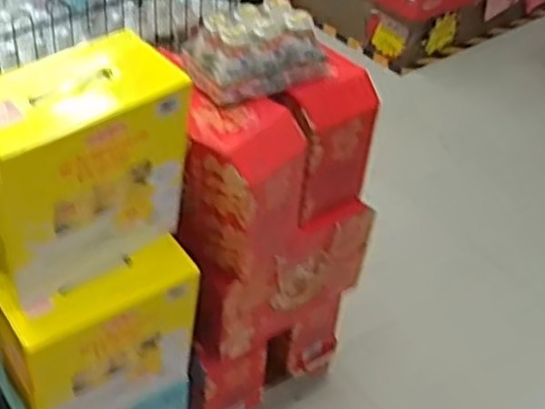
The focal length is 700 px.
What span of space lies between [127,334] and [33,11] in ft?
2.208

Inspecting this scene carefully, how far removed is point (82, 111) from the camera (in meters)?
0.786

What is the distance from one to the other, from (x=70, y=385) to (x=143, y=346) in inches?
5.22

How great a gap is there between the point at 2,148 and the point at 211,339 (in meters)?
0.608

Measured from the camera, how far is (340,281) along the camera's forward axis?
1.382 m

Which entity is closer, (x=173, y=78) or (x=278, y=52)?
(x=173, y=78)

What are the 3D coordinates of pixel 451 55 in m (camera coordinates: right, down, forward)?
(0.655, -0.564, 2.791)

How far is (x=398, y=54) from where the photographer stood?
2654 mm

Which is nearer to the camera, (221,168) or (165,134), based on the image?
(165,134)

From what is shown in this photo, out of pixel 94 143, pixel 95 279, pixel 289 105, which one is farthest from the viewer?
pixel 289 105

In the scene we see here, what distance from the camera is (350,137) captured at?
1164 mm

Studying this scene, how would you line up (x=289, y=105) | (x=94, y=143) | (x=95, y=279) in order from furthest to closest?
(x=289, y=105) > (x=95, y=279) > (x=94, y=143)

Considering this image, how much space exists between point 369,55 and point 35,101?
6.735 ft

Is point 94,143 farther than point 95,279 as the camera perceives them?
No

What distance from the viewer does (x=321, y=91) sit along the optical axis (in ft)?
3.668

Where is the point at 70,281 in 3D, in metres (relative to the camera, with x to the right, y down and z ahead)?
(-0.281, 0.107, 0.951)

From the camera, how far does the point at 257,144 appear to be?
3.391 feet

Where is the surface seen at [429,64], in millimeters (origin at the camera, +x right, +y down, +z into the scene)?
(568, -524, 2747)

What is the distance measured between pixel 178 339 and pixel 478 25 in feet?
6.916

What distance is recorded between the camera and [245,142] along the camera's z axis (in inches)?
40.63

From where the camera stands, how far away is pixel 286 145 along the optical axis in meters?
1.051

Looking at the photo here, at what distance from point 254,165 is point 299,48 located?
19.3cm

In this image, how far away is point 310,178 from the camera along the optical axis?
115.3 centimetres
